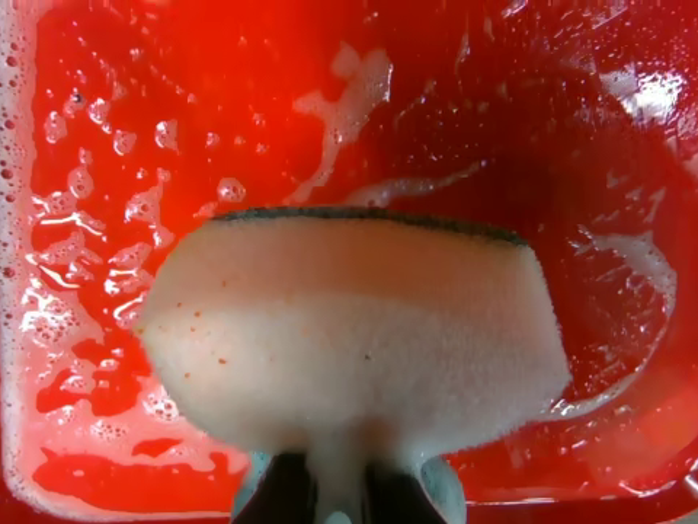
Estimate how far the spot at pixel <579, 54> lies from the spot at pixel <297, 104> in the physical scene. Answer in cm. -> My estimate is 8.3 cm.
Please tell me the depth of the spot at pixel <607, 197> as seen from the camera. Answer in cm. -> 16.6 cm, roughly.
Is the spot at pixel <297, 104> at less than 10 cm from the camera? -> No
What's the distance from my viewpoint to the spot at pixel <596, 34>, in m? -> I'd say 0.134 m.
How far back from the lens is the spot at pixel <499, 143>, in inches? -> Maybe 5.7 in.
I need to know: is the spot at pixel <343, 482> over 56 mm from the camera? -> Yes
